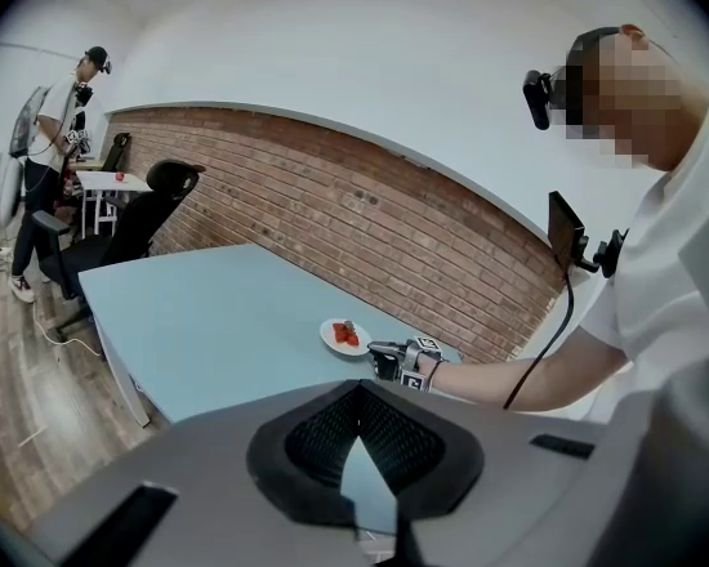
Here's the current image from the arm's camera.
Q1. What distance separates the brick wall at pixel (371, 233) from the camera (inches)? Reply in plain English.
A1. About 34.1 inches.

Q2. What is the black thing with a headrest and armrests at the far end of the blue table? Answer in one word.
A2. Chair

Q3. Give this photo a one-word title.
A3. Workspace

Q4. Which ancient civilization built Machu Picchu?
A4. The Inca built Machu Picchu.

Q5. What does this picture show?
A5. Two people wearing head-mounted cameras are in a room with a brick wall, and one of them is reaching across a pale blue table near some red food.

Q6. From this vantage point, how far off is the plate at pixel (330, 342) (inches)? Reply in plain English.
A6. Its depth is about 21.3 inches.

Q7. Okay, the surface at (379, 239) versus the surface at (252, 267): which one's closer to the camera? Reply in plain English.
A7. Pretty sure it's the surface at (252, 267).

